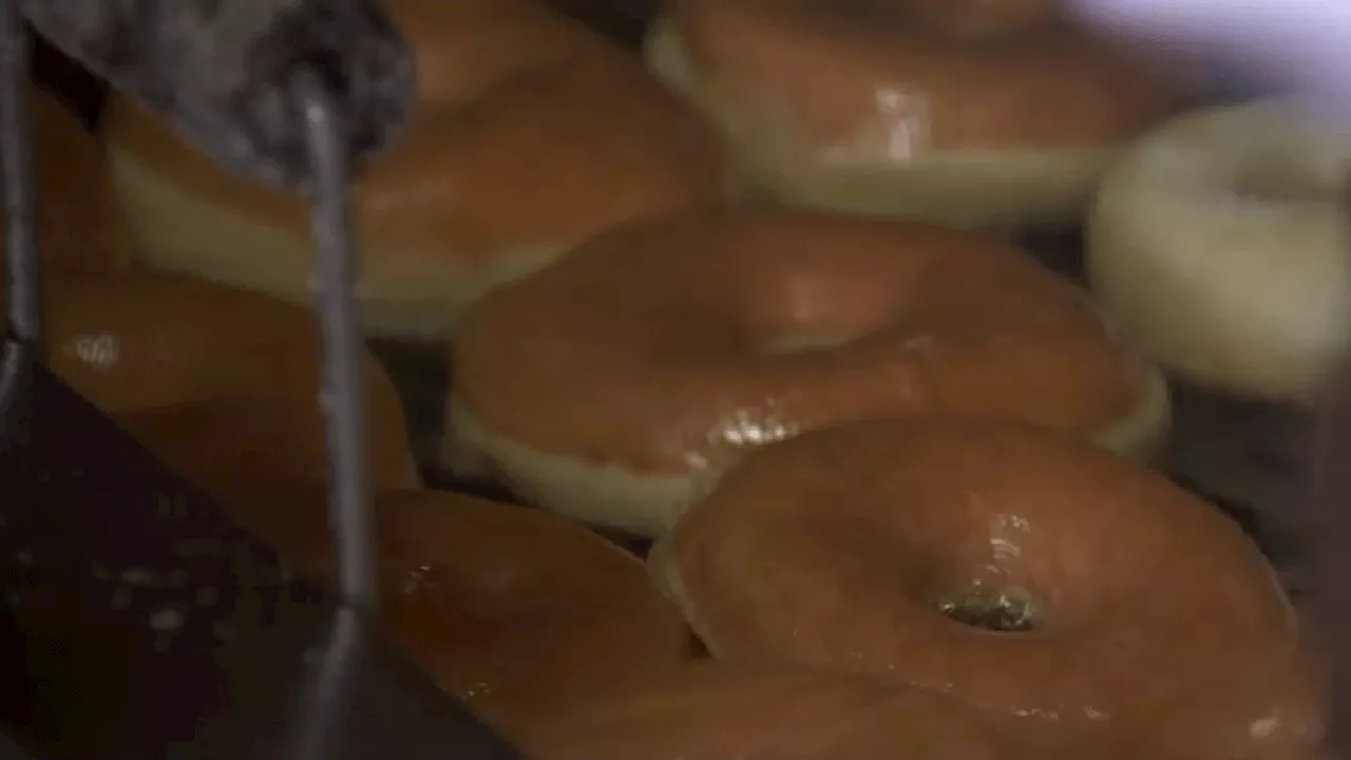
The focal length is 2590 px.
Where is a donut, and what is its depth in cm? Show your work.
Location: (768, 352)
Edge pixels: (456, 384), (1104, 325)
Size in the image = sqrt((1104 - 456)^2 + (384 - 325)^2) = 651 px
Physical size: about 9.7 cm
Distance from the camera = focal length * physical size / size in the image = 2590 * 9.7 / 651 = 38.6 cm
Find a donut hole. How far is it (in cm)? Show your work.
Location: (992, 607)
Edge pixels: (932, 602), (1042, 612)
Size in the image = sqrt((1042 - 932)^2 + (612 - 602)^2) = 110 px
Physical size: about 1.5 cm
Distance from the camera = focal length * physical size / size in the image = 2590 * 1.5 / 110 = 35.3 cm
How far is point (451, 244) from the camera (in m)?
0.42
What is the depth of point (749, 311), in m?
0.41
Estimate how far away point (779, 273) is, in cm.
40.8
